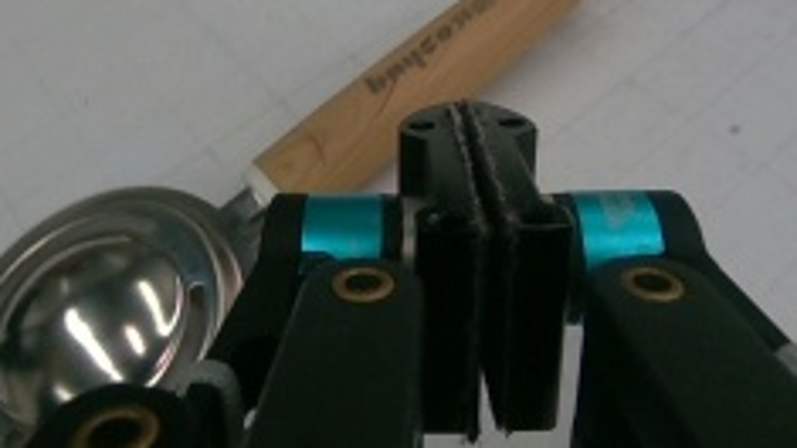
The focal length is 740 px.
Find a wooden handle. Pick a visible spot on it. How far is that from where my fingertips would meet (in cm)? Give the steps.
Where the fingertips would meet: at (441, 180), depth ≈ 11.2 cm
Wooden handle: at (330, 154), depth ≈ 17.4 cm
Ahead = object depth - fingertip depth = 17.4 - 11.2 = 6.2 cm
Right of the fingertips ≈ -2.1 cm
Down from the fingertips ≈ -0.3 cm
Distance = √(ahead² + right² + down²) = √(6.2² + (-2.1)² + (-0.3)²) = 6.6 cm
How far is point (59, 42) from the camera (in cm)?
22.8
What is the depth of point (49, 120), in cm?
20.7
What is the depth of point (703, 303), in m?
0.07
